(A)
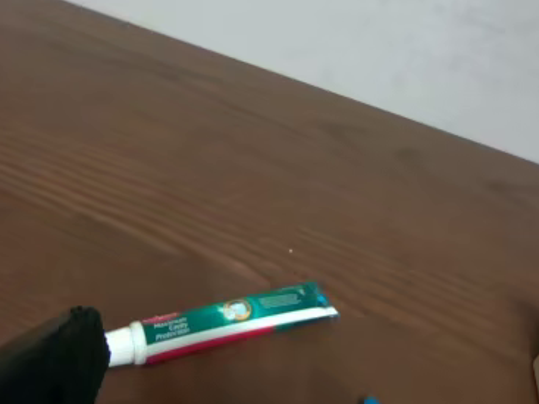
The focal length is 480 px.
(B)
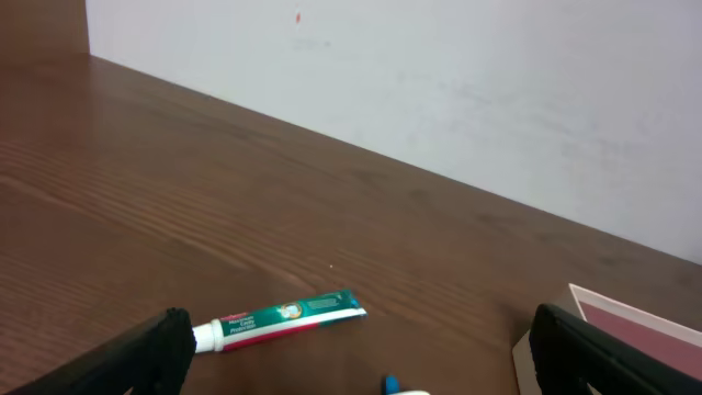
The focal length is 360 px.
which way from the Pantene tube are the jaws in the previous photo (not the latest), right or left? Right
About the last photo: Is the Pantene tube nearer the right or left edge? Left
